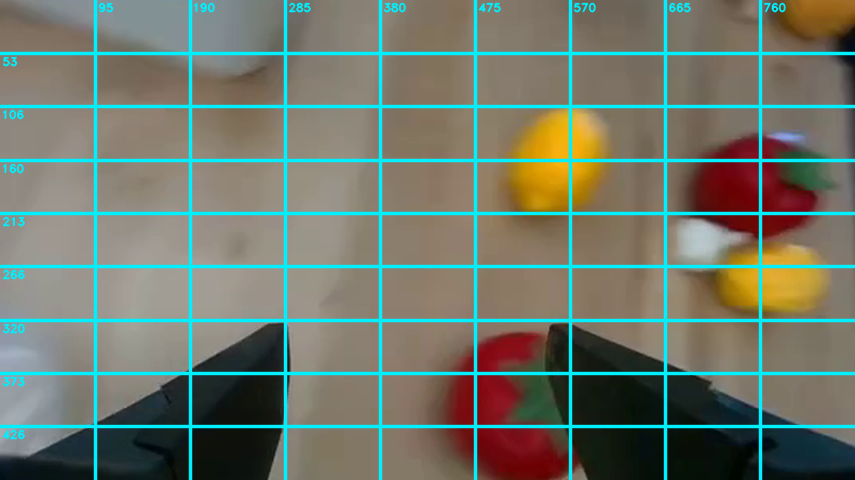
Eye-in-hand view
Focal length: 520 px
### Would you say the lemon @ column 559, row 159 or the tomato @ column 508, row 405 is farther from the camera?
The lemon.

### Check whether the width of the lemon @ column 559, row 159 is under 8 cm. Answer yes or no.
Yes.

